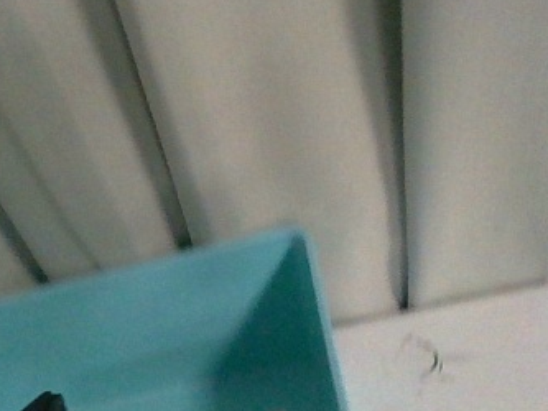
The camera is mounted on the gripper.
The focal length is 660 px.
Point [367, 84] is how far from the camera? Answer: About 11.9 inches
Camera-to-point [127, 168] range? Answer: About 12.4 inches
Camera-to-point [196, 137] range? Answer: About 11.8 inches
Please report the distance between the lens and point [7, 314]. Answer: About 13.9 inches
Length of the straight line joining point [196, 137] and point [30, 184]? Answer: About 3.3 inches
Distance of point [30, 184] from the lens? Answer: About 12.2 inches
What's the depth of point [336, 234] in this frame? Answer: About 14.2 inches
